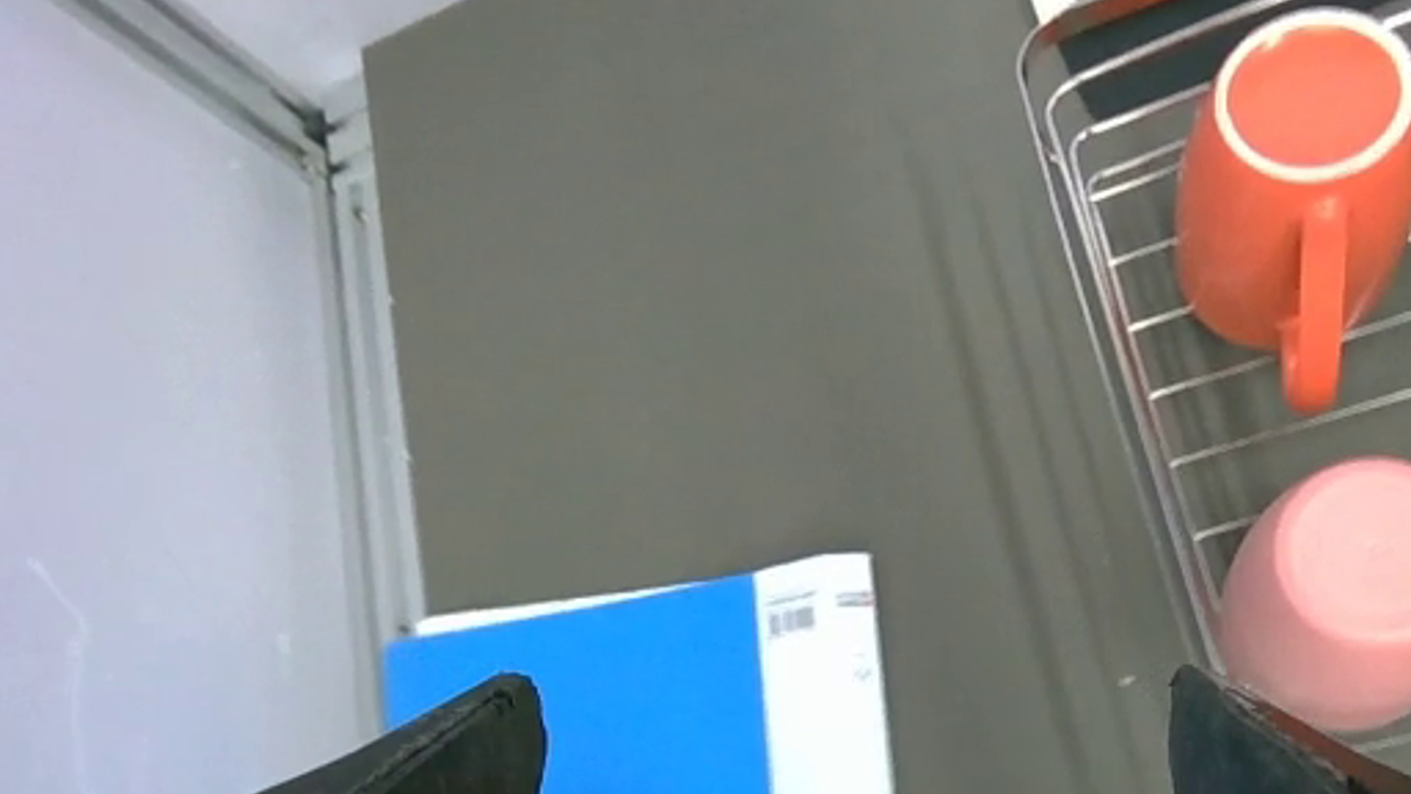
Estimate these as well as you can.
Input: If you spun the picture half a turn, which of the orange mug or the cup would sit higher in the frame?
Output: the cup
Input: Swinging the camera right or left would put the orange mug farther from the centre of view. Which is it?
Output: left
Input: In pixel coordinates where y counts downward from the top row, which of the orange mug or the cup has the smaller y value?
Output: the orange mug
